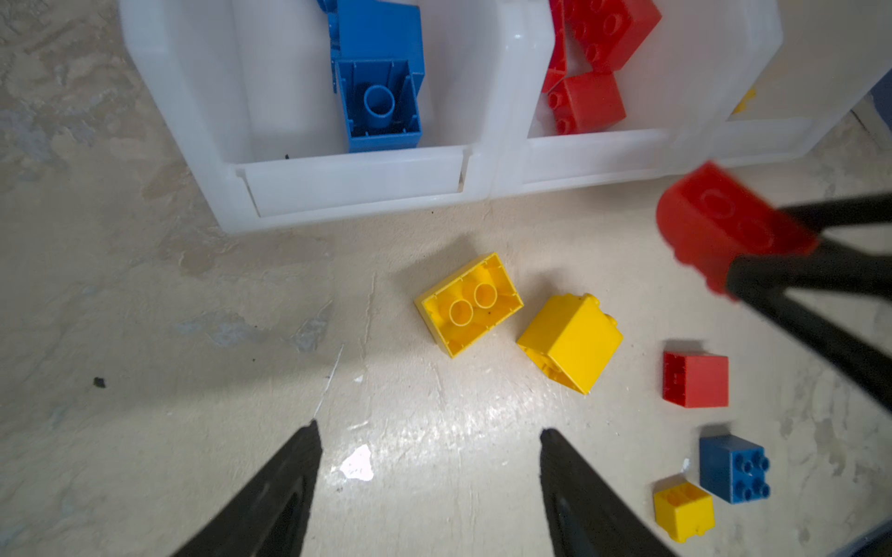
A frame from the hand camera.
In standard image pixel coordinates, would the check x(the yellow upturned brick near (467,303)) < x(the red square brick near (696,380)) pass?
Yes.
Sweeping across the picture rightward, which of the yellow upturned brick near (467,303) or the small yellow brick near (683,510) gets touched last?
The small yellow brick.
